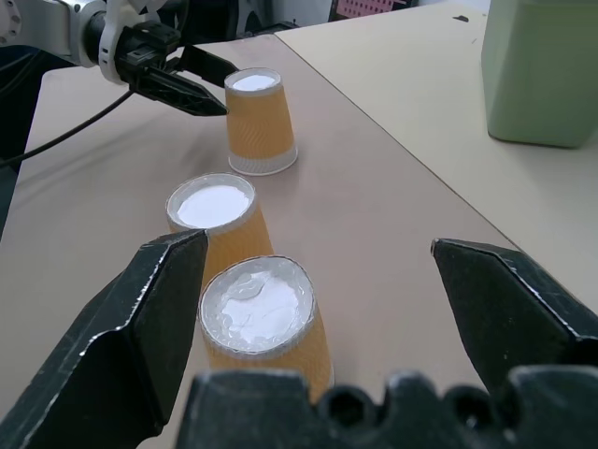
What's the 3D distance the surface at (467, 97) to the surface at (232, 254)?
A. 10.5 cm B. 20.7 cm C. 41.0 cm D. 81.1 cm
C
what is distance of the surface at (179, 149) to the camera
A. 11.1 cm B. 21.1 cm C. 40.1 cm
C
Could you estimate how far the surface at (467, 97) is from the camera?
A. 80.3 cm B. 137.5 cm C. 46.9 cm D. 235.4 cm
C
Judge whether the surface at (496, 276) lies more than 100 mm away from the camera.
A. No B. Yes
A
